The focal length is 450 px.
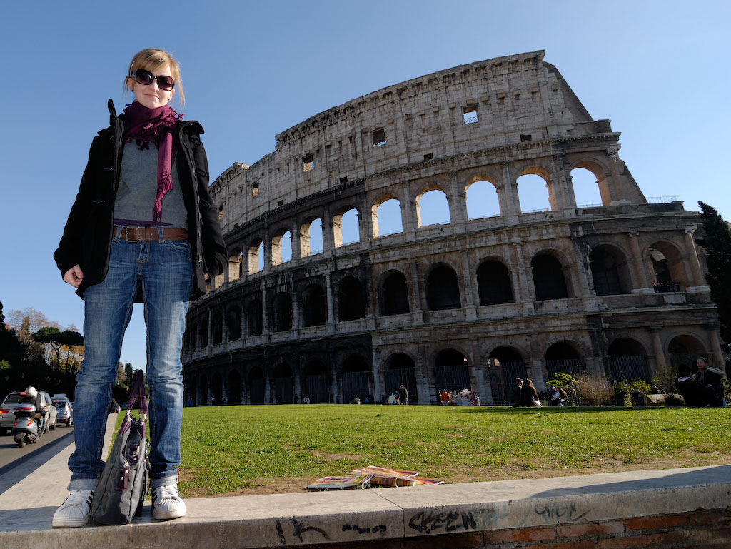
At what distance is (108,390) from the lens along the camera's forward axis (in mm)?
2451

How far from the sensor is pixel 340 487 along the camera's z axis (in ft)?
11.4

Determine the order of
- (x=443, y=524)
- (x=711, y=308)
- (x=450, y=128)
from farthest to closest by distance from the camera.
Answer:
(x=450, y=128)
(x=711, y=308)
(x=443, y=524)

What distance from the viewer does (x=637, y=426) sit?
7176mm

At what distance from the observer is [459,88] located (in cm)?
2567

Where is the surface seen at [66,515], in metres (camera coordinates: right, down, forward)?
(-1.34, 1.08, 2.02)

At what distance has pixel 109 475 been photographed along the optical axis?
2090 millimetres

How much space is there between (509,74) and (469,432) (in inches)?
929

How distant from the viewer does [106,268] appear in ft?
8.14

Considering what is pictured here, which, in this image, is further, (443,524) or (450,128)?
(450,128)

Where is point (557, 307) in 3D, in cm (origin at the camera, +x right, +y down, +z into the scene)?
(931, 159, 2172)

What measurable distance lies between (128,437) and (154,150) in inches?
66.5

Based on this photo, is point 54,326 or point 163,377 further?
point 54,326

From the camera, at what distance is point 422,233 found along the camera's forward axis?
24453 mm

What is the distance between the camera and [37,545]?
1.94 meters

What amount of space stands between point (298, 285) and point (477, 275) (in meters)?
10.5

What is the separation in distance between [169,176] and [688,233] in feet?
85.9

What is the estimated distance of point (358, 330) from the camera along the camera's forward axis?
24.4 m

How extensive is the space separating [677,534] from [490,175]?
23368 mm

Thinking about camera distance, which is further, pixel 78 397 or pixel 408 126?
pixel 408 126

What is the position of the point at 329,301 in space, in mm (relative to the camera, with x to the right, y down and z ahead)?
(-2059, 1549, 25641)

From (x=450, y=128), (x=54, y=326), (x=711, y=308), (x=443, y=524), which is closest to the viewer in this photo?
(x=443, y=524)

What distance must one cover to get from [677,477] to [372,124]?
87.0 ft
